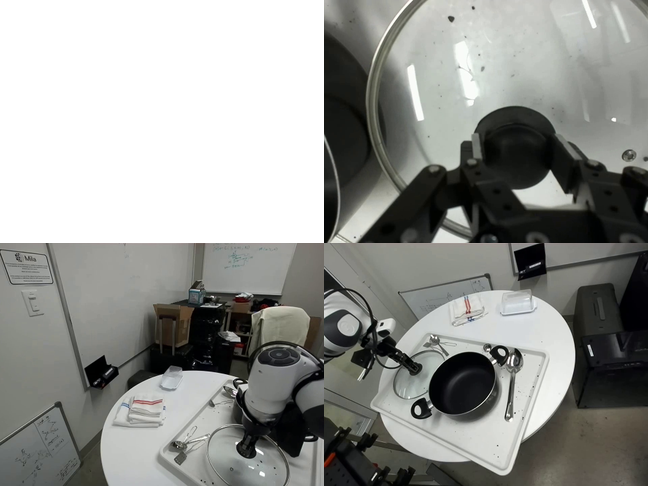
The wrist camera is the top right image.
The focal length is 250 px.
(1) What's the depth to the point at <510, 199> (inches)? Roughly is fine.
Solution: 4 in
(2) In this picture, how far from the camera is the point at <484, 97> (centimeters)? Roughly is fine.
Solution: 25 cm
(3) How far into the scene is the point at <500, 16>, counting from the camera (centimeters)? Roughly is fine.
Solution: 22 cm
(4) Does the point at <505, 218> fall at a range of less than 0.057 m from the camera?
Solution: No
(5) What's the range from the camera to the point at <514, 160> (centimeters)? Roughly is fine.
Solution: 16 cm
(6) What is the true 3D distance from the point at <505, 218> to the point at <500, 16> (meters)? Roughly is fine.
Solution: 0.19 m
